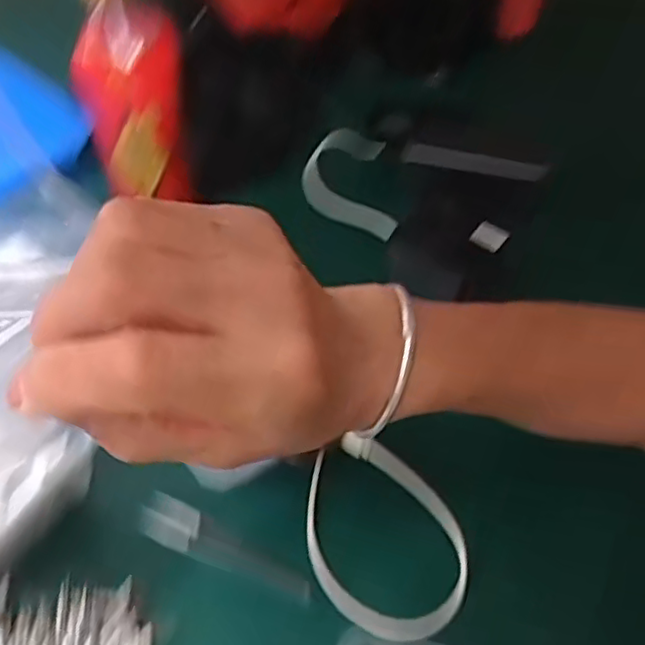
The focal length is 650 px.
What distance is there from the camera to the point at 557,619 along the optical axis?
416 mm

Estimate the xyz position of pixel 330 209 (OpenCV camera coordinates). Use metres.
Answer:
(0.006, -0.092, 0.611)

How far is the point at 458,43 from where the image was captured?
4.212 feet

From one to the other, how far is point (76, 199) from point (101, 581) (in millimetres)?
309

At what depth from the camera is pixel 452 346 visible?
26.3 cm

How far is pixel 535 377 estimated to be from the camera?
0.281 meters

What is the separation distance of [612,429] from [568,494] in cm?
10.6

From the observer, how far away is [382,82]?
767 mm

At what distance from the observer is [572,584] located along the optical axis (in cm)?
41.8

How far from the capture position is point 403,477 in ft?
1.331

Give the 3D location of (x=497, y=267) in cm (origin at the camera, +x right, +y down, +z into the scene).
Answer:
(14.7, -3.9, 57.5)

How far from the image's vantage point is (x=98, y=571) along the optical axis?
37.7 cm

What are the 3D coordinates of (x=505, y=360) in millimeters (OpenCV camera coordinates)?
(76, 19, 275)

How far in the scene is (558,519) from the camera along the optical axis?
0.424m

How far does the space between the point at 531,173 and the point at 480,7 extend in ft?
2.193

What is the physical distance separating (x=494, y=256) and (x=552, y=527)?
23.8 centimetres

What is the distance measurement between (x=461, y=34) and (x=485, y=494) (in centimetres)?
102.8
